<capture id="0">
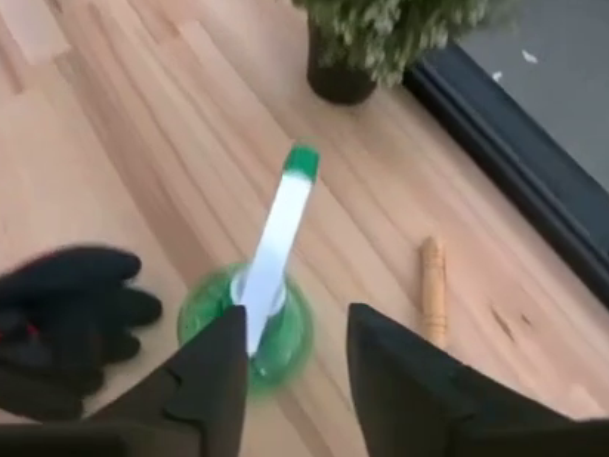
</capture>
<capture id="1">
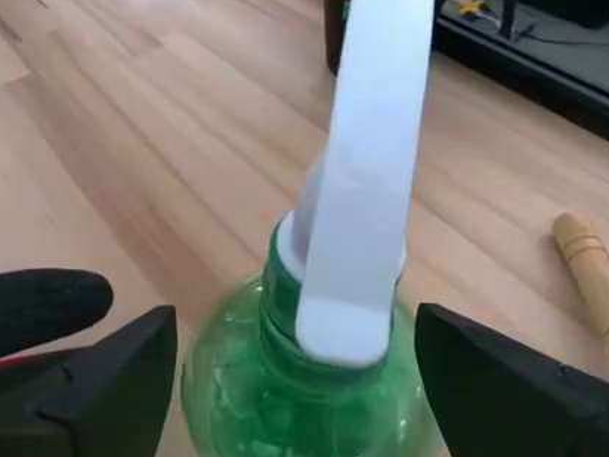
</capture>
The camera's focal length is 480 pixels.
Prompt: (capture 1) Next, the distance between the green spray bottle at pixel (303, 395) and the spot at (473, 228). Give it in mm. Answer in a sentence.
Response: The segment joining the green spray bottle at pixel (303, 395) and the spot at (473, 228) has a length of 173 mm.

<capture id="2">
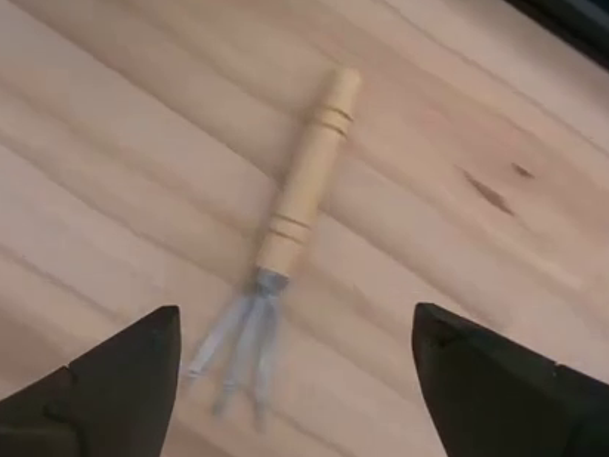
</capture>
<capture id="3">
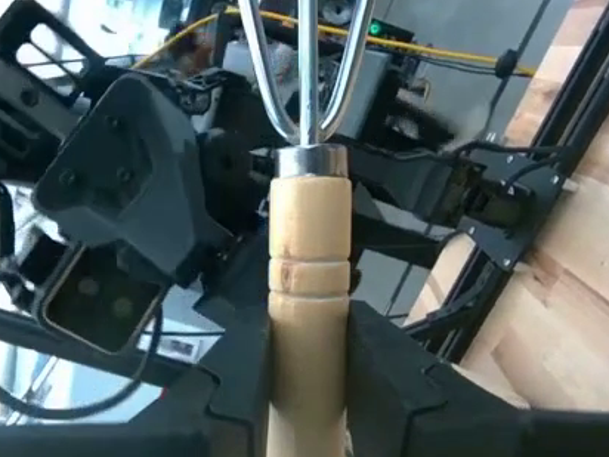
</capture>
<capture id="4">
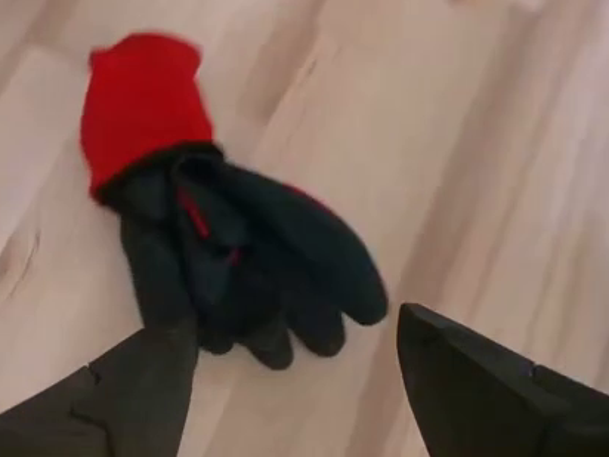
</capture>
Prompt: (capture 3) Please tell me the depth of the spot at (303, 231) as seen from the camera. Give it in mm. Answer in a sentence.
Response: By my estimate, the spot at (303, 231) is 95 mm from the camera.

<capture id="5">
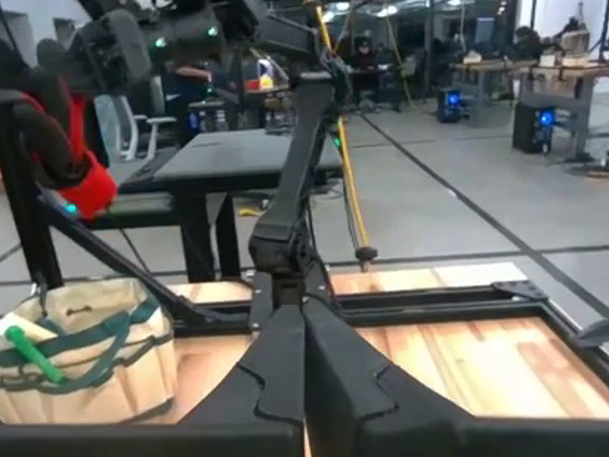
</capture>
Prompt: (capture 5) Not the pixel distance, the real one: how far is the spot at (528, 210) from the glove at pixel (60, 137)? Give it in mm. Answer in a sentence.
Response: In the real scene, the spot at (528, 210) and the glove at pixel (60, 137) are separated by 3680 mm, point to point.

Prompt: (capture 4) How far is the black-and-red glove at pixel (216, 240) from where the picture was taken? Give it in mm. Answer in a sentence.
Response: Looking through the camera, the black-and-red glove at pixel (216, 240) is about 214 mm away.

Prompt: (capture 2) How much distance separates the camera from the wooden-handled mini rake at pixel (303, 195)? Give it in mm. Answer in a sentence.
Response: The wooden-handled mini rake at pixel (303, 195) has a depth from the camera of 222 mm.

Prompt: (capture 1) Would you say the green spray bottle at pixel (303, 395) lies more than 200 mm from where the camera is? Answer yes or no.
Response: No.

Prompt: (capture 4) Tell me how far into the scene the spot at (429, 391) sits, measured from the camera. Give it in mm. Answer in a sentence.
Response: The estimated depth of the spot at (429, 391) from the camera is 93 mm.

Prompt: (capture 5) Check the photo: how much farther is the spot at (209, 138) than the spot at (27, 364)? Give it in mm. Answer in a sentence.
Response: The spot at (209, 138) is farther from the camera than the spot at (27, 364) by 1133 mm.

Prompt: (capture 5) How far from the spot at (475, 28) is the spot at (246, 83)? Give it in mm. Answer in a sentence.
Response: The segment joining the spot at (246, 83) and the spot at (475, 28) has a length of 3739 mm.

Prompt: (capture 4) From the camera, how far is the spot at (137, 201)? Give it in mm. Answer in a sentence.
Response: The spot at (137, 201) is at a depth of 201 mm.

